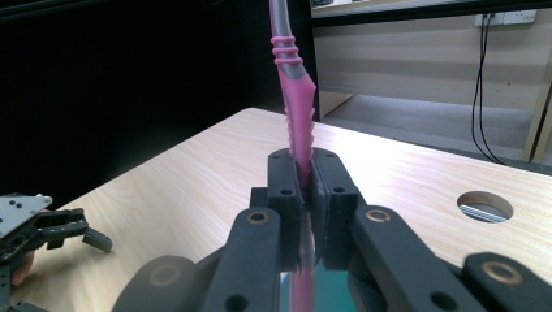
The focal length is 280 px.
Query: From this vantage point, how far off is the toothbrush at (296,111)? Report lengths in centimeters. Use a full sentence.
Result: The estimated depth of the toothbrush at (296,111) from the camera is 9.3cm.
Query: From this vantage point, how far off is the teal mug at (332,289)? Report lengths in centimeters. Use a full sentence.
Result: The estimated depth of the teal mug at (332,289) from the camera is 20.1cm.
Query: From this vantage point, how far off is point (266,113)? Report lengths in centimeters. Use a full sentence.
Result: The estimated depth of point (266,113) from the camera is 67.2cm.
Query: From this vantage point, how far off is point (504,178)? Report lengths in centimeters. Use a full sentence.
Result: The estimated depth of point (504,178) from the camera is 33.1cm.
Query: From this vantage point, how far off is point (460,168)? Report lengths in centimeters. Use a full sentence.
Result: The estimated depth of point (460,168) from the camera is 36.4cm.
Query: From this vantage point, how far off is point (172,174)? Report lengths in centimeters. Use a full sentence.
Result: The estimated depth of point (172,174) from the camera is 53.2cm.
